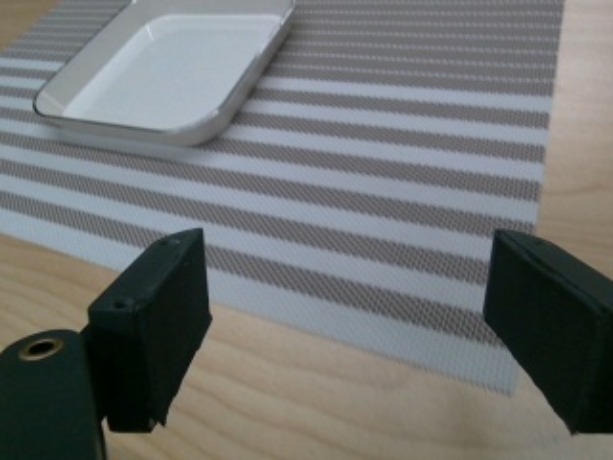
Please tell me the depth of the white tray near column 167, row 73 as seen from the camera. A rough figure will do. 12 inches
For my depth test, please say which of the point at column 569, row 311 and the point at column 382, row 384 is the farther object. The point at column 382, row 384
What is the distance between the camera and the point at column 110, row 125? A rough figure will do. 10 inches
how far away is the point at column 351, row 177 from the camera in this shot
A rough figure will do. 8 inches
How far from the camera would you say the point at column 592, row 328 is? A rough figure will do. 3 inches
Along the viewing direction, how far away is the point at column 313, row 110? A rough figure will do. 9 inches
What depth would a depth sensor at the camera report for the point at column 14, row 179? A rough figure will do. 10 inches
